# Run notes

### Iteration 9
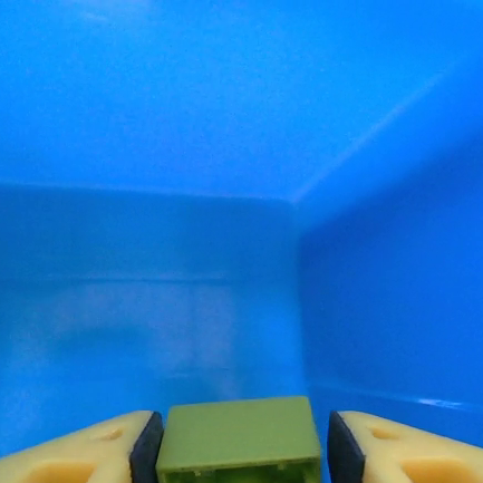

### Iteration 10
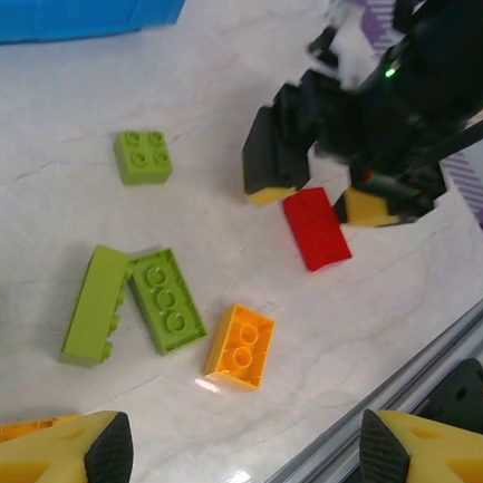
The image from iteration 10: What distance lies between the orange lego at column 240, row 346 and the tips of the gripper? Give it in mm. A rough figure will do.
191 millimeters
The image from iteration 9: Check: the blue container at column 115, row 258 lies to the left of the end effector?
Yes
